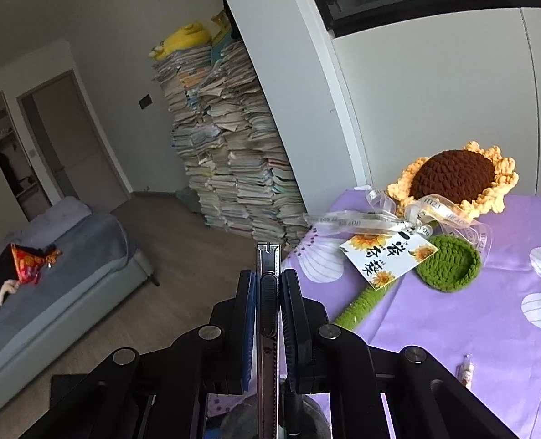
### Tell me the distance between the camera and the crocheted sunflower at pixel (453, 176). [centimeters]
32

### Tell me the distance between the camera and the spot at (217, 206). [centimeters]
163

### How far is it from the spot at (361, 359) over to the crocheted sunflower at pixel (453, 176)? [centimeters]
35

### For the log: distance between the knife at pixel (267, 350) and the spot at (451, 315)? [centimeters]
24

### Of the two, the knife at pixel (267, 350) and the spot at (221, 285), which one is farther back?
spot at (221, 285)

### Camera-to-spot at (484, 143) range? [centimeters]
53

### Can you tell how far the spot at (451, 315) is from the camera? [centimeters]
24

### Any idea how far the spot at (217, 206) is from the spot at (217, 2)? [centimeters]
116

